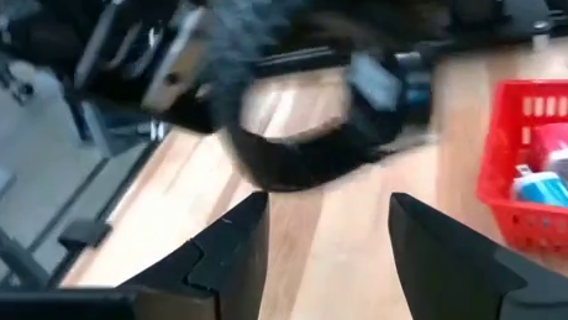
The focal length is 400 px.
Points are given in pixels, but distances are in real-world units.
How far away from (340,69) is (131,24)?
362 mm

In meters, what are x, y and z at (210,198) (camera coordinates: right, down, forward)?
(-0.070, 0.036, 0.389)

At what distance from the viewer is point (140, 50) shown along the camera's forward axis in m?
0.144

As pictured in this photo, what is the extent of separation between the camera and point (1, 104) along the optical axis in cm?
303.9

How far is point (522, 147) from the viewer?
0.288 m

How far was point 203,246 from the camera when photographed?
75 millimetres

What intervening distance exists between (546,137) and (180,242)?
11.74 inches

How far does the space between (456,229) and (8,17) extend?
0.681 m

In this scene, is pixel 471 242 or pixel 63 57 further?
pixel 63 57

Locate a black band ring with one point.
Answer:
(292, 157)

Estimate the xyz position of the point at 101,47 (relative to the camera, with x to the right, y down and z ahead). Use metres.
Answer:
(-0.061, -0.038, 0.133)

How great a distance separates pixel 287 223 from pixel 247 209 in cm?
24.3

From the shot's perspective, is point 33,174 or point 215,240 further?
point 33,174

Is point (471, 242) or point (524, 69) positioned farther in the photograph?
point (524, 69)

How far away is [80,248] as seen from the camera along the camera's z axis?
0.401m

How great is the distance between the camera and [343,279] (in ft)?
0.915

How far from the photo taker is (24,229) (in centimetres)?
177.0

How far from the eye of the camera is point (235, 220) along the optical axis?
0.087m
